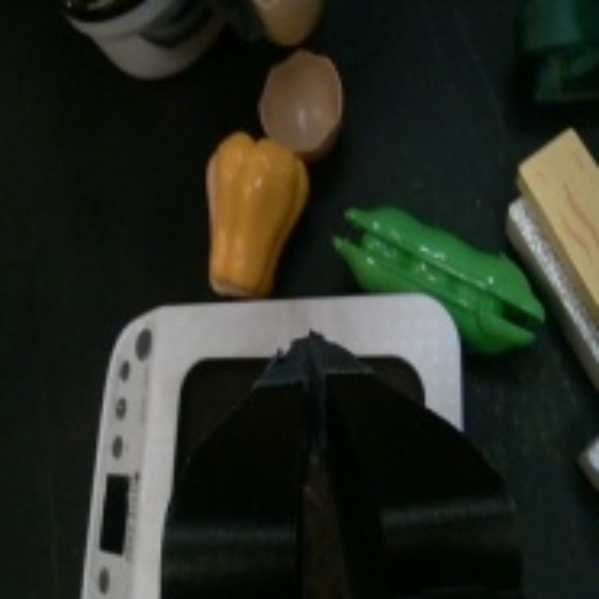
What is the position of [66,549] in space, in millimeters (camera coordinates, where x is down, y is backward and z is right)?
(109, -287, -136)

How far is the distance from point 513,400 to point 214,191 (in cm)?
16.1

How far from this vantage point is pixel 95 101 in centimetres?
34.4

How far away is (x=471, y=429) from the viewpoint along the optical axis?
233mm

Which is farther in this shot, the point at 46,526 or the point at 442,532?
the point at 46,526

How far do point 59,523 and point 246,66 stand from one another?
23.3cm

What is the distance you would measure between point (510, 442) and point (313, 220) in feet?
0.414

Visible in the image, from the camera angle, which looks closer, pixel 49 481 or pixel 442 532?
pixel 442 532

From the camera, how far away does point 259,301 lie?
0.850 ft

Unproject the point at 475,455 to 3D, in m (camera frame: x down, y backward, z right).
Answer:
(0.020, -0.085, 0.029)

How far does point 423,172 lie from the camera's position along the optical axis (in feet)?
0.855

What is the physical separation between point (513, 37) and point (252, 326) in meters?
0.171

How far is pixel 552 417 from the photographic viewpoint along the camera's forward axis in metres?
0.224

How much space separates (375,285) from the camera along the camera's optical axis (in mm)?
238

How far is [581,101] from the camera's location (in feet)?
0.800

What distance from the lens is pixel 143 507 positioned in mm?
250

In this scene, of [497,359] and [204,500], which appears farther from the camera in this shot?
[497,359]

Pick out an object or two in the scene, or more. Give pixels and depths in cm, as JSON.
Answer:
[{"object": "stove", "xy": [149, 410], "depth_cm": 25.9}, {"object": "orange pepper", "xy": [256, 210], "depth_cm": 24.9}]
